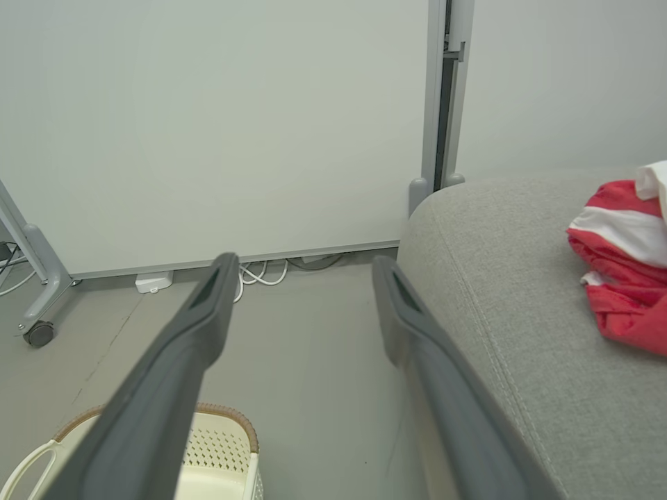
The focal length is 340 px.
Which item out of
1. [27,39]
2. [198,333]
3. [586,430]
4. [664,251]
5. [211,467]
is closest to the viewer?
[198,333]

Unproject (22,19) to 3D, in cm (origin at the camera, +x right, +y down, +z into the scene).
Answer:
(-57.1, -42.7, 54.5)

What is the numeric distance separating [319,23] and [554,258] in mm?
544

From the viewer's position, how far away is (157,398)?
62 mm

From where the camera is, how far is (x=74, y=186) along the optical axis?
2.400 feet

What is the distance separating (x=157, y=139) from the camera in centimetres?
68.6

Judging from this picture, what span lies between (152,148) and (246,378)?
0.526m

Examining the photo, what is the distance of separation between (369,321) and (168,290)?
0.560m

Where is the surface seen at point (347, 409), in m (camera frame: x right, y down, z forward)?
(0.022, 0.281, 0.594)

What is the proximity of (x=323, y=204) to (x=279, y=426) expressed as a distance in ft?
1.551

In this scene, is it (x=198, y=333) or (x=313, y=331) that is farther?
(x=313, y=331)

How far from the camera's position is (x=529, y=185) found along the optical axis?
17.83 inches

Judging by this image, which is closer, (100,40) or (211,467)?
(211,467)

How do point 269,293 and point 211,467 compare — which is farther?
point 269,293

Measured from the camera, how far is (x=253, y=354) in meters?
0.707

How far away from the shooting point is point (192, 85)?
63.4 cm

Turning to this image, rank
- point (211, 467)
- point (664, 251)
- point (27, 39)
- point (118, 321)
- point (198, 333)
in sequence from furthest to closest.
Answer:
point (118, 321)
point (27, 39)
point (211, 467)
point (664, 251)
point (198, 333)

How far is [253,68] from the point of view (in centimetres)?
62.4

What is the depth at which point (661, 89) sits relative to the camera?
0.680 meters

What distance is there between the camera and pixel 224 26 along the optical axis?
1.909ft

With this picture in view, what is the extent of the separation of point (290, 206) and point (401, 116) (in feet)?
1.022

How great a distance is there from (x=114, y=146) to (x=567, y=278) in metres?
0.817

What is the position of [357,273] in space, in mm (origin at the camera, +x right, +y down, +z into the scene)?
(60, 62, 900)
